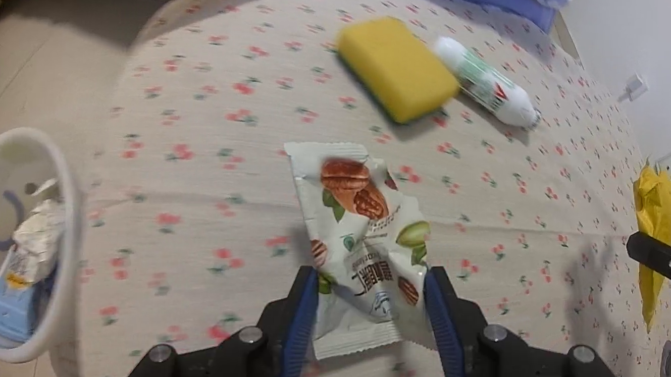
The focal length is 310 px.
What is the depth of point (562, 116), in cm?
33.1
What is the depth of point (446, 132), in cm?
24.0
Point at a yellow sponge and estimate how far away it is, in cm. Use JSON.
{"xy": [410, 82], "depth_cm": 20.3}
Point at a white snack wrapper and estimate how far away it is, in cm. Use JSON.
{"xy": [368, 232], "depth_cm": 12.8}
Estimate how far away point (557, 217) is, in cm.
25.1
